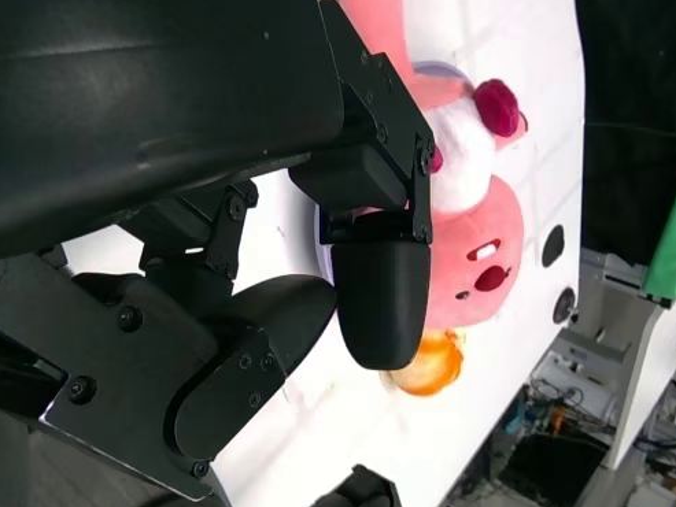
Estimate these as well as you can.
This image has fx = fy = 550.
From the camera, how far is point x=406, y=388? Reply in plain English. The image puts point x=406, y=388 at a depth of 49.6 cm.
what depth is point x=668, y=92 at
Reply in plain English. The range from the camera to point x=668, y=92 is 81.7 cm.
distance from point x=660, y=321 to point x=406, y=388? Reply in plain English. The Euclidean distance from point x=660, y=321 to point x=406, y=388 measures 91.2 cm.
